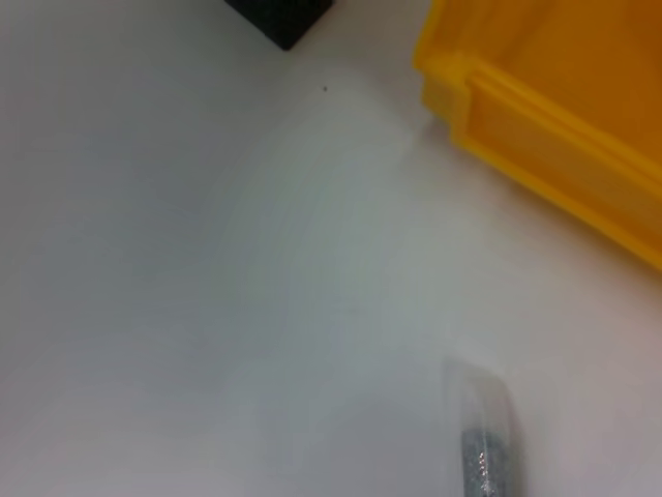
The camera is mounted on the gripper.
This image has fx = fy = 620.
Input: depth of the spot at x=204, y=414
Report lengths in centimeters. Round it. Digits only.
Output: 20
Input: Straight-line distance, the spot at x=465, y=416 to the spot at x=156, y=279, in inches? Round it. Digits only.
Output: 4
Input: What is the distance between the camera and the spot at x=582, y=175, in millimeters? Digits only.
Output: 161
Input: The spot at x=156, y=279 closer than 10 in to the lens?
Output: Yes.
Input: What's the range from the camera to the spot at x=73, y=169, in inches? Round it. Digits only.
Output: 9
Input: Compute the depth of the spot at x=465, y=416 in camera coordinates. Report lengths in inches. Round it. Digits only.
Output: 8
